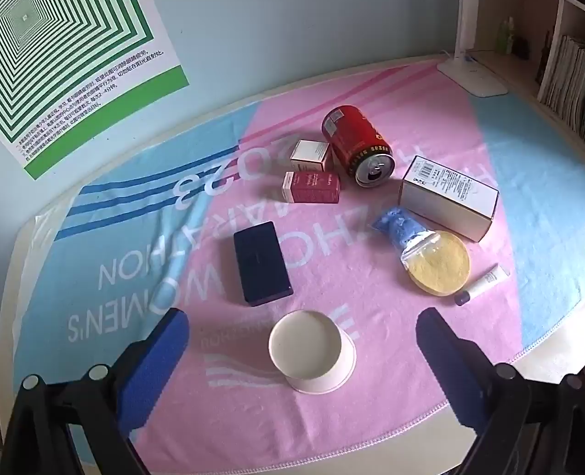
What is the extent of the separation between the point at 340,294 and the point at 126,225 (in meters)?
0.365

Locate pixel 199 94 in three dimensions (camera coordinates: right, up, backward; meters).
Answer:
(-0.198, 0.301, -0.523)

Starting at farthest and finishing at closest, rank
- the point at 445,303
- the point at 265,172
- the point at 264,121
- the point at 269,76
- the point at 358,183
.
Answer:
the point at 269,76, the point at 264,121, the point at 265,172, the point at 358,183, the point at 445,303

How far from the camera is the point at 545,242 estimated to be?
0.841 feet

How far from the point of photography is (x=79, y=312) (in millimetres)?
350

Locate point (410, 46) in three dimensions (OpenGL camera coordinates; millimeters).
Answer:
(280, 463, -527)

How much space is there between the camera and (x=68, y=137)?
0.470m

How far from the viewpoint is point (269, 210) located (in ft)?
1.212

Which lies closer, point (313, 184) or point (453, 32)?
point (313, 184)

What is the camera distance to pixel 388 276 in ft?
0.953

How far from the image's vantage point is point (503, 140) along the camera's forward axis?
0.354 meters

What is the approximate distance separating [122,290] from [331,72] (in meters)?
0.583

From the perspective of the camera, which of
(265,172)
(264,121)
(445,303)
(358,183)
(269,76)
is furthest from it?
(269,76)

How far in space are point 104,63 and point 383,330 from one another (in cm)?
64.6

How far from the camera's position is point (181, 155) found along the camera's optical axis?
1.588 feet

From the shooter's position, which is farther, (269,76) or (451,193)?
(269,76)

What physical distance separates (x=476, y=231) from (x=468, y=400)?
0.263 meters

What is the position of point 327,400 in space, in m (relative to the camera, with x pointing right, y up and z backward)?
(0.033, -0.156, -0.238)

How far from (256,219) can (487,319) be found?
0.302 meters

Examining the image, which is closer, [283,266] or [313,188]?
[283,266]

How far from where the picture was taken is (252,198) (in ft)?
1.272

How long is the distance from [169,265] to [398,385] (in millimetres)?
309

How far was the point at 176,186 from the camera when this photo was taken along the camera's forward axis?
0.440m
